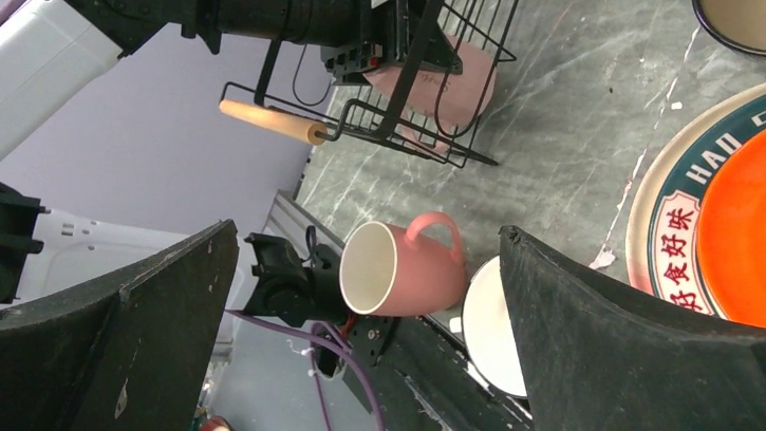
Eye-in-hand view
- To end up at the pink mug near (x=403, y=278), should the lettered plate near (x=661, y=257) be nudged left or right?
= left
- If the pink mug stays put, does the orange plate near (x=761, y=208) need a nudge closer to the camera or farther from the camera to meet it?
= farther
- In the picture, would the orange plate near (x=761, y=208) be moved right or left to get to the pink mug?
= left
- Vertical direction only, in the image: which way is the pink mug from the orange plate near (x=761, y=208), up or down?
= down
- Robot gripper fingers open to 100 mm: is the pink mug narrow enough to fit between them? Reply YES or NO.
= YES
